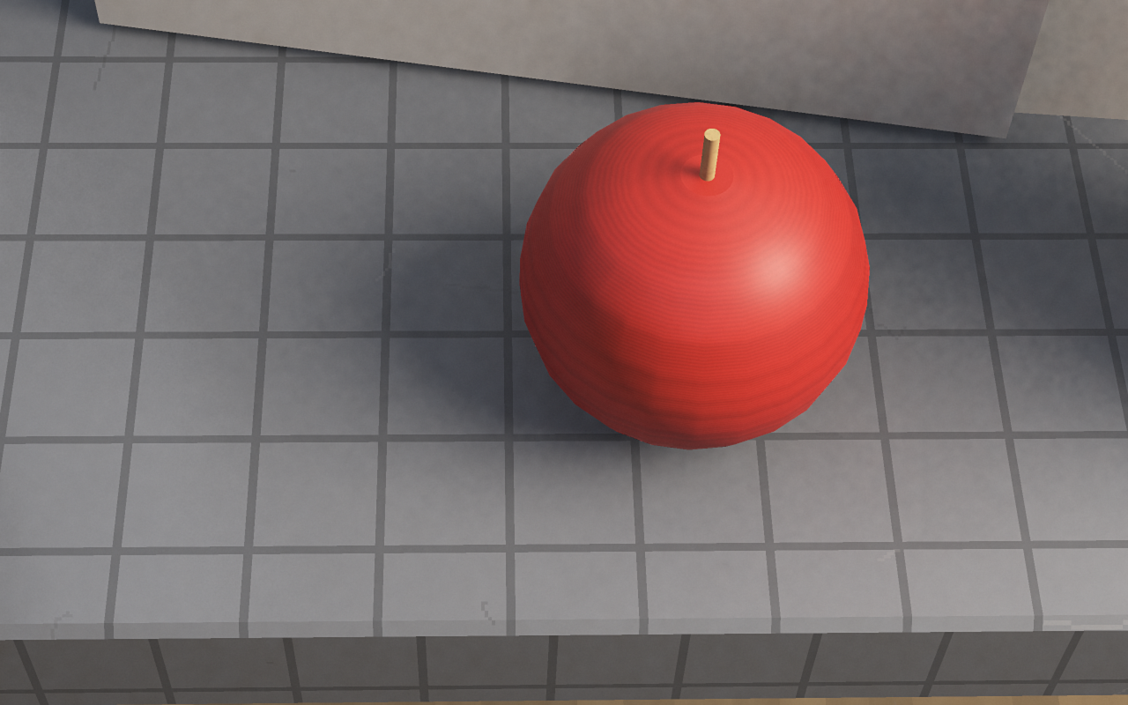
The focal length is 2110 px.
What's the range from the camera to the spot at column 615, row 316? Give it in inches. Number only.
13
What's the depth to the spot at column 883, row 671? Give it in inches. Number only.
15
In this photo, does the spot at column 880, row 193 lie less than 24 in from the point the shot was taken from? (Y/N)
Y
